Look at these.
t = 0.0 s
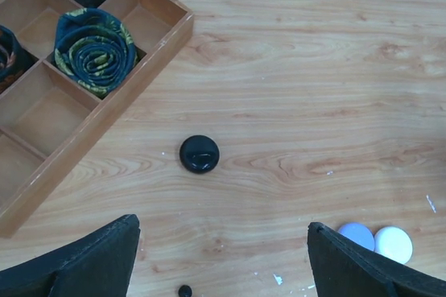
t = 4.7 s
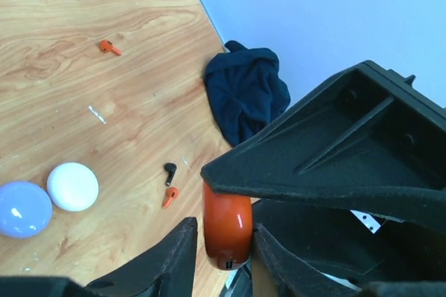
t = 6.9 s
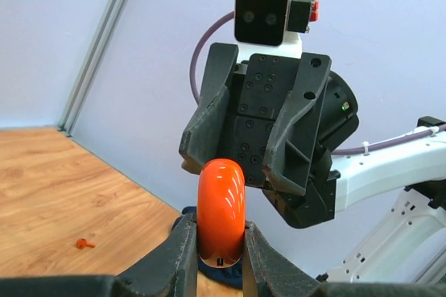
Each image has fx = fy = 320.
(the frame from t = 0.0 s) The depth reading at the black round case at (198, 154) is 15.0 inches.
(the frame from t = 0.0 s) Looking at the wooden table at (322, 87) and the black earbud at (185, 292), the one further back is the wooden table.
